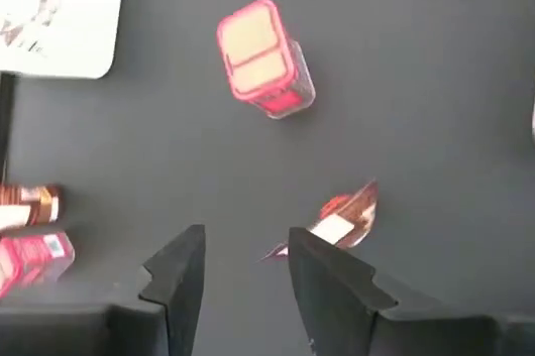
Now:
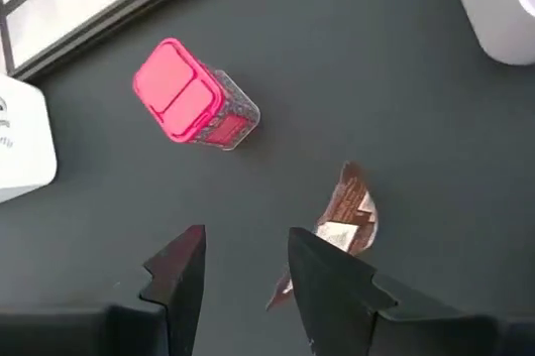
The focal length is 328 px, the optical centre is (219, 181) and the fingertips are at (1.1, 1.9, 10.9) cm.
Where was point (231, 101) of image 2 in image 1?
[297, 80]
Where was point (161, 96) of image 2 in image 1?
[240, 50]
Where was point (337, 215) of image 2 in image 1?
[345, 212]
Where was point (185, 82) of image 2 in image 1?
[266, 47]
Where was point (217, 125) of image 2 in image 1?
[277, 97]
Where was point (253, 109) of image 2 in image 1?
[311, 91]
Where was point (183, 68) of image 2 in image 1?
[270, 33]
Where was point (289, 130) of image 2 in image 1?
[333, 122]
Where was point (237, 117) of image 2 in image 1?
[295, 95]
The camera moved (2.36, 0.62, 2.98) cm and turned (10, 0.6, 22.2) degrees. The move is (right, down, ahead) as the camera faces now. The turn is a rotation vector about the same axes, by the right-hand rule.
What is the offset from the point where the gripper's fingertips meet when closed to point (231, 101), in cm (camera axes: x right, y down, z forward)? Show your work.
Same point in image 1: (297, 80)
Lens distortion: small
With the camera's turn undone = (297, 80) rotated by (-10, -0.6, -22.2) degrees = (259, 119)
Parallax in x = 259 - 231 = 28 px
Pixels from centre = 259 - 219 = 40 px
Depth = (focal length × move right - pixels from centre × move ahead) / parallax = (328 × 2.36 - 40 × 2.98) / 28 = (774.08 - 119.2) / 28 = 654.88 / 28 = 23.4 cm
Right of the camera = (x - centre x) × depth / focal length = (231 - 219) × 23.4 / 328 = 0.9 cm
Down from the camera = (y - centre y) × depth / focal length = (101 - 181) × 23.4 / 328 = -5.7 cm
Offset = (right, down, depth) - fingertips = (0.9, -5.7, 23.4) - (1.1, 1.9, 10.9) = (-0.2, -7.6, 12.5) cm
Would closing now pinch that exact spot? no
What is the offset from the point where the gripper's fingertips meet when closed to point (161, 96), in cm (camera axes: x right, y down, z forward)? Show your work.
Same point in image 1: (240, 50)
Lens distortion: small
With the camera's turn undone = (240, 50) rotated by (-10, -0.6, -22.2) degrees = (198, 114)
Parallax in x = 198 - 161 = 37 px
Pixels from centre = 198 - 219 = -21 px
Depth = (focal length × move right - pixels from centre × move ahead) / parallax = (328 × 2.36 - (-21) × 2.98) / 37 = (774.08 - (-62.58)) / 37 = 836.66 / 37 = 22.6 cm
Right of the camera = (x - centre x) × depth / focal length = (161 - 219) × 22.6 / 328 = -4.0 cm
Down from the camera = (y - centre y) × depth / focal length = (96 - 181) × 22.6 / 328 = -5.9 cm
Offset = (right, down, depth) - fingertips = (-4.0, -5.9, 22.6) - (1.1, 1.9, 10.9) = (-5.1, -7.8, 11.7) cm
Would closing now pinch that exact spot? no
